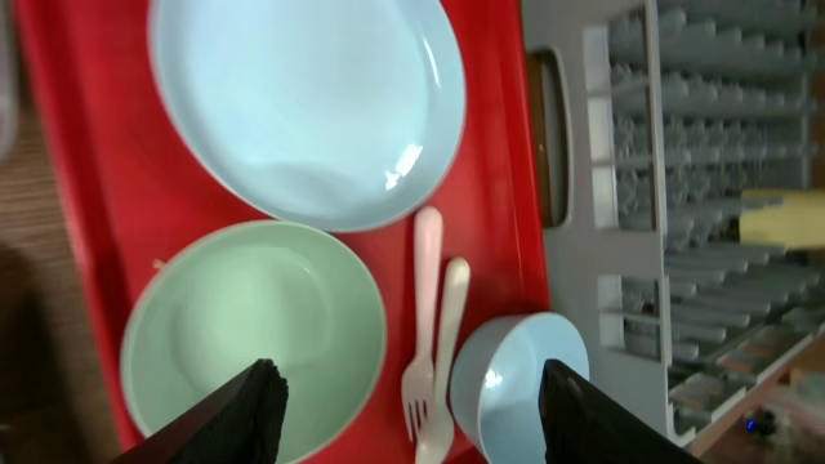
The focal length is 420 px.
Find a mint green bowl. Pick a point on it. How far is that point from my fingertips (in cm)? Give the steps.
Where the fingertips would meet: at (408, 381), depth ≈ 9.5 cm
Mint green bowl: at (264, 294), depth ≈ 23.6 cm
Forward = object depth - fingertip depth = 23.6 - 9.5 = 14.1 cm
Right of the fingertips ≈ -8.3 cm
Down from the fingertips ≈ 0.1 cm
Distance = √(forward² + right² + down²) = √(14.1² + (-8.3)² + 0.1²) = 16.4 cm
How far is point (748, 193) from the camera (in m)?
0.507
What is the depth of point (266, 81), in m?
0.233
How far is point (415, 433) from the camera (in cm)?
29.8
